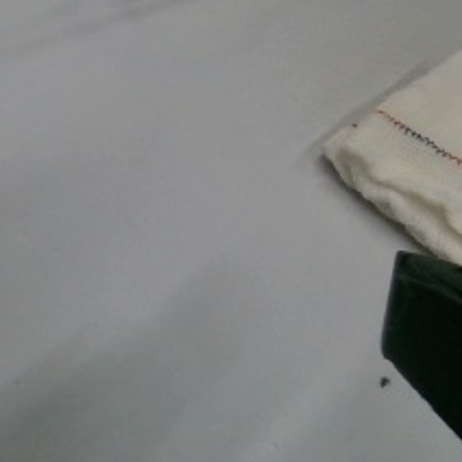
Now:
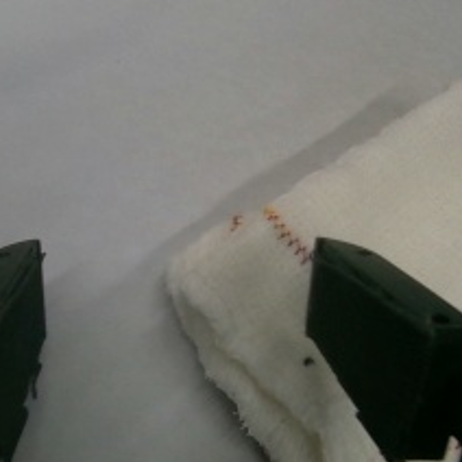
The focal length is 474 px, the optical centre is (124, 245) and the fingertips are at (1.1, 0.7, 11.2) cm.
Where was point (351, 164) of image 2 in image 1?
[419, 84]
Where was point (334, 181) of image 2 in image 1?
[411, 95]
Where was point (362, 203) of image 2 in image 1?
[432, 103]
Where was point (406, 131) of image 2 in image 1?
[445, 70]
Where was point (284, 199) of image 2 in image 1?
[384, 106]
